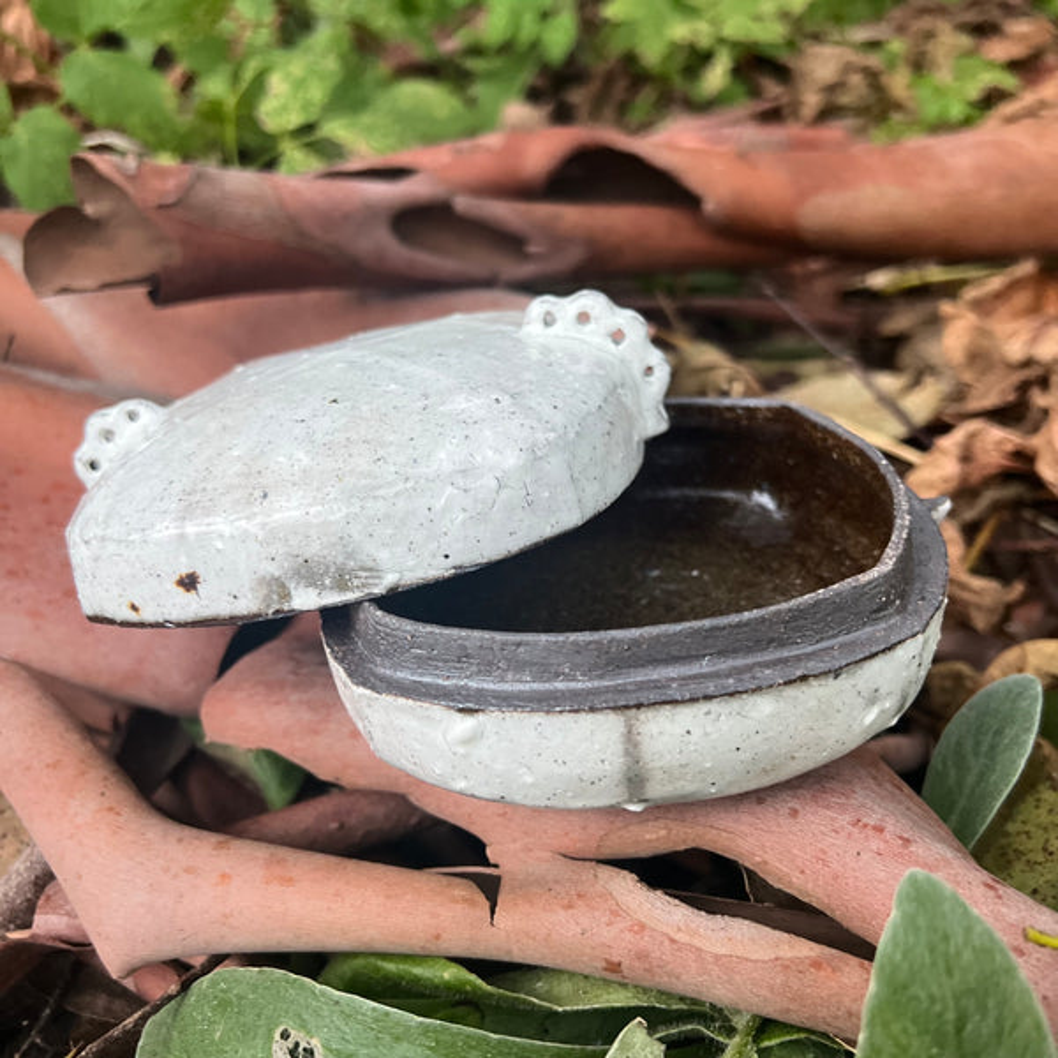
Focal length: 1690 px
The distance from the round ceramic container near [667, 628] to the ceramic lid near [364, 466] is 6 centimetres.
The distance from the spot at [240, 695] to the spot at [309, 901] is 5 centimetres.
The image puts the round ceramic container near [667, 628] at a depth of 28 centimetres.
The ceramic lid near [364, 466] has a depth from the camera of 29 centimetres.
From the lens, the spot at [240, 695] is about 36 centimetres away.
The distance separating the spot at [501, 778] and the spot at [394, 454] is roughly 6 centimetres.
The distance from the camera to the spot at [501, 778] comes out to 30 centimetres.
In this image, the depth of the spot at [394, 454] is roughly 29 centimetres.
